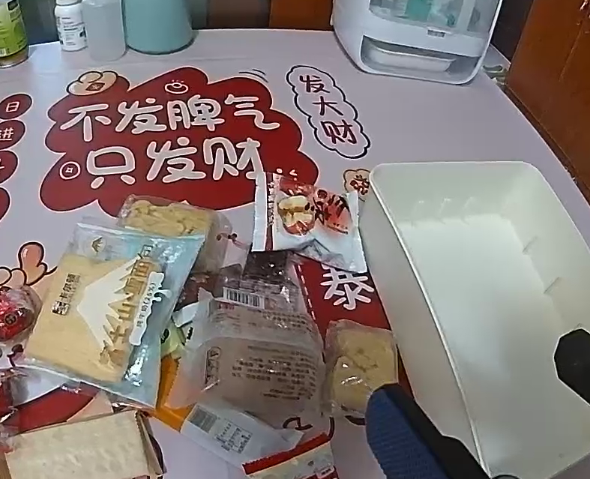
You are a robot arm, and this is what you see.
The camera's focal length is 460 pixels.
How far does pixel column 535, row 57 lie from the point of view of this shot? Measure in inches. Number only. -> 78.0
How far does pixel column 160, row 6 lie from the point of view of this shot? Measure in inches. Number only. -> 23.7
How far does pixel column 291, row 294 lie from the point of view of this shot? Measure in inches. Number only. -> 16.8
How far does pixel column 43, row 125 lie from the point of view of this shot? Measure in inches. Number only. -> 20.5
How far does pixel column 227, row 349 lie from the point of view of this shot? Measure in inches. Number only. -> 12.9
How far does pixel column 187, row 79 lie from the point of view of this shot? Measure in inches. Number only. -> 24.7
